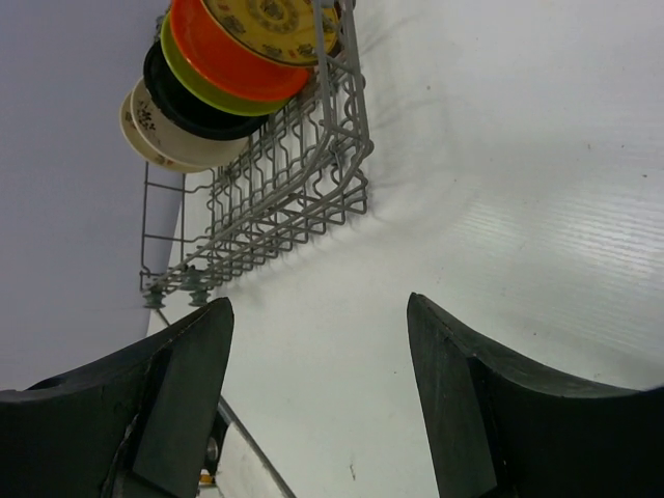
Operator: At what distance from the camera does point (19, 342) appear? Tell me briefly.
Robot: Along the camera's viewing axis, point (19, 342) is 702 mm out.
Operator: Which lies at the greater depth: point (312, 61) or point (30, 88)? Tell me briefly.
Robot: Out of point (312, 61) and point (30, 88), the one further from the camera is point (30, 88).
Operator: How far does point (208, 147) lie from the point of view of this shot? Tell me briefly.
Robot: The estimated depth of point (208, 147) from the camera is 506 mm.
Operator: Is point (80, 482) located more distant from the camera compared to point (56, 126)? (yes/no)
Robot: no
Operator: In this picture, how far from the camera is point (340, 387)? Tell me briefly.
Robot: The range from the camera to point (340, 387) is 353 mm.
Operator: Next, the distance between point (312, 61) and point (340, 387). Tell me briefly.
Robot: Point (312, 61) and point (340, 387) are 302 mm apart.
